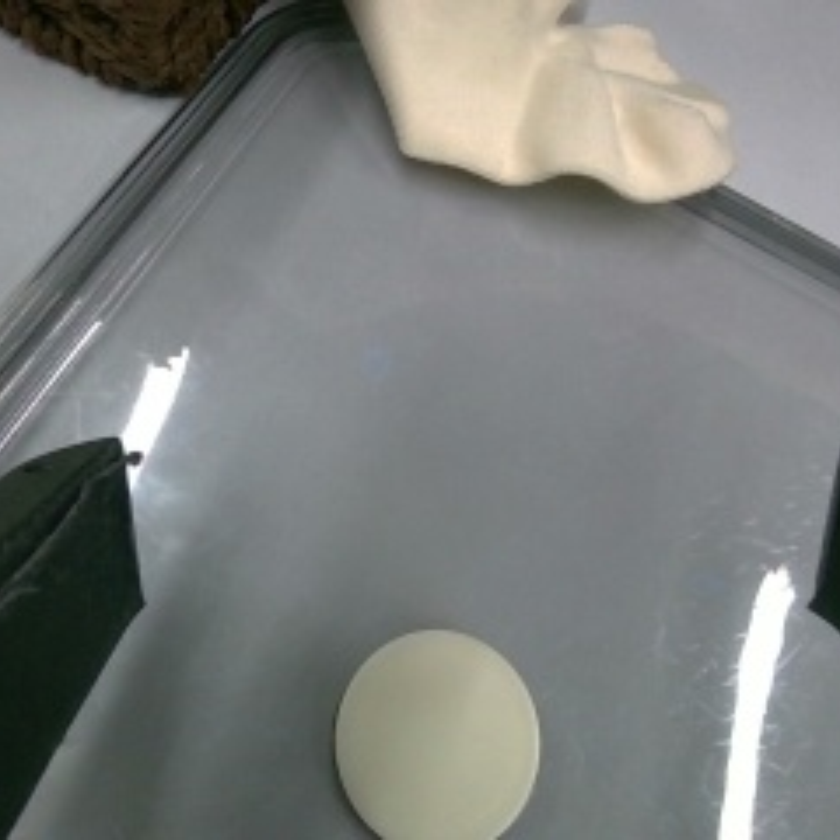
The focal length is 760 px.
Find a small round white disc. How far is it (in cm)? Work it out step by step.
Pixel: (435, 719)
Edges: (337, 735), (537, 735)
Apparent span = 537 − 337 = 200 px
Physical span ≈ 3.4 cm
Distance = focal length × physical span / apparent span = 760 × 3.4 / 200 = 12.9 cm
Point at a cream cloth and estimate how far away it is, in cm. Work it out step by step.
Pixel: (530, 99)
Edges: (374, 71), (725, 116)
Apparent span = √((725 − 374)² + (116 − 71)²) = 354 px
Physical span ≈ 8.7 cm
Distance = focal length × physical span / apparent span = 760 × 8.7 / 354 = 18.7 cm
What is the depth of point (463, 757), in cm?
12.6
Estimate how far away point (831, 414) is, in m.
0.179
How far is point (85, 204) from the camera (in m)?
0.155
